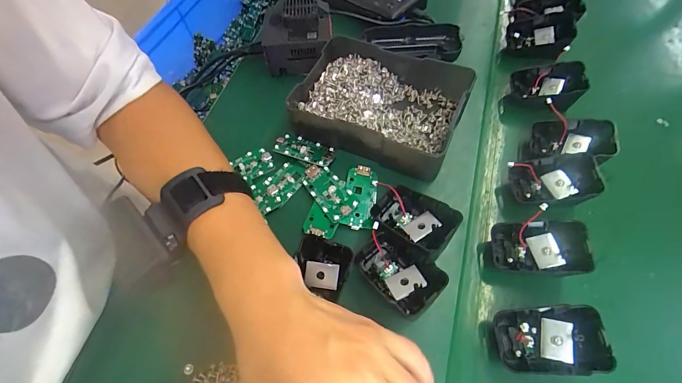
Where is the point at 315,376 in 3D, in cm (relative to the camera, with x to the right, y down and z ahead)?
(-1.3, 9.6, 17.6)

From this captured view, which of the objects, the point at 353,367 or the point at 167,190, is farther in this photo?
the point at 167,190

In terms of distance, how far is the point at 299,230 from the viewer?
0.313 meters

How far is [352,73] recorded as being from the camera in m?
0.357

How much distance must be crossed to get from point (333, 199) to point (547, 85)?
277mm

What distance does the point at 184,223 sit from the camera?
0.766 ft

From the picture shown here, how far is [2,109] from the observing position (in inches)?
8.11

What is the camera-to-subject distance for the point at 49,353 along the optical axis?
0.245m

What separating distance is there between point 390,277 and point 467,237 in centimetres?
8.4

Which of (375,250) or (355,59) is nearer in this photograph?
(375,250)

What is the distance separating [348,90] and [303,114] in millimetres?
60

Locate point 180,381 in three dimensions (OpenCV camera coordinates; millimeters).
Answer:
(-121, 144, 257)

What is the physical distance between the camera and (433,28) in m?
0.399

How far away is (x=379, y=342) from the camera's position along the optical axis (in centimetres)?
20.5

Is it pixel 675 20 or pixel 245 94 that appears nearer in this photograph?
pixel 245 94

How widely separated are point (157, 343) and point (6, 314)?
9.6 centimetres

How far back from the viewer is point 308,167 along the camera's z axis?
34.0cm

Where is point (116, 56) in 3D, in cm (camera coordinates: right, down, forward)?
(-15.8, -9.5, 24.0)

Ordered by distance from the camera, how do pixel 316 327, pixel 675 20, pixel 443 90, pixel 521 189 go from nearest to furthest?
pixel 316 327
pixel 521 189
pixel 443 90
pixel 675 20

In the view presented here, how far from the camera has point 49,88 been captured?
220 millimetres

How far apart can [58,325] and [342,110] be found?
0.949 ft

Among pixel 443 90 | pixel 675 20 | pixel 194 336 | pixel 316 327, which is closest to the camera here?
pixel 316 327

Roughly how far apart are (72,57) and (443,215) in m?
0.286
